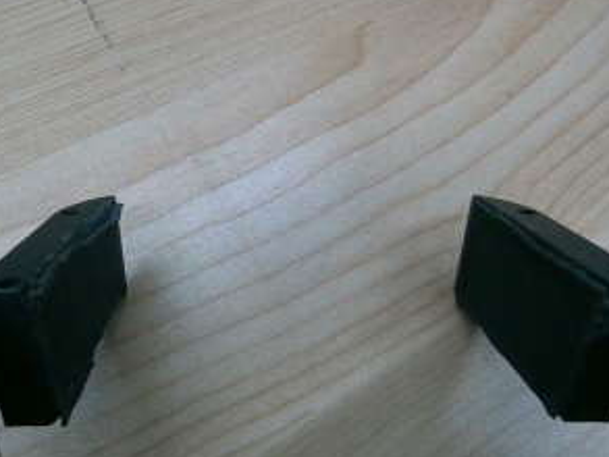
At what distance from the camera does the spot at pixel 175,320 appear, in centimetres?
Somewhere near 9.8 cm.
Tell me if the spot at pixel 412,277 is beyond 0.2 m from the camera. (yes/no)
no
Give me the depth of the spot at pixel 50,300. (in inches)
It's roughly 2.4 in from the lens.
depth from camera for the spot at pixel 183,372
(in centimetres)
That's 9.3 cm.
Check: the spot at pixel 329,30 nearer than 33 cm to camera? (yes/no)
yes
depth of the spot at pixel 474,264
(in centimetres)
9.0 cm, roughly.
